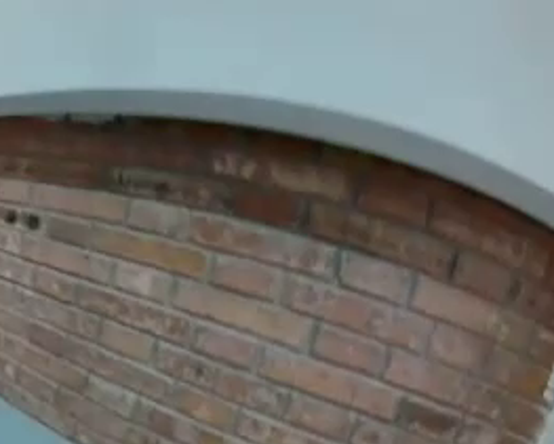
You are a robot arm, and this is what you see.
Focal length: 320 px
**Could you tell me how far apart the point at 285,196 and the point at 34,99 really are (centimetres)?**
48.3 cm

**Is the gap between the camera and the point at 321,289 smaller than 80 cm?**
yep

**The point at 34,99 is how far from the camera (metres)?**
0.480 m

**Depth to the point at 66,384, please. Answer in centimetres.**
49.2 cm

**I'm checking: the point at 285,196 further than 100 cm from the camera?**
nope

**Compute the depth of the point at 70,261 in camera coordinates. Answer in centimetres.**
53.8 cm

